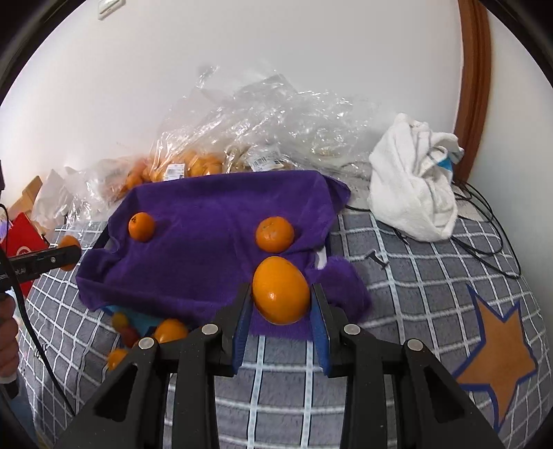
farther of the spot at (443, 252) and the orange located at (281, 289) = spot at (443, 252)
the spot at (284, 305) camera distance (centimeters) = 9.8
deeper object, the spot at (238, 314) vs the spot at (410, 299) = spot at (410, 299)
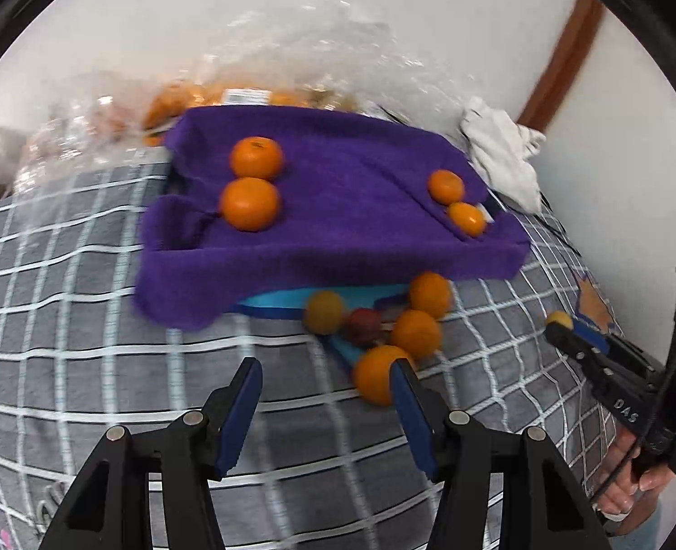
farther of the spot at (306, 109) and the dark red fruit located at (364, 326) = spot at (306, 109)
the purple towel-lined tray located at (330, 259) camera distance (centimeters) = 16.5
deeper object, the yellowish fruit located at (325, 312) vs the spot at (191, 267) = yellowish fruit located at (325, 312)
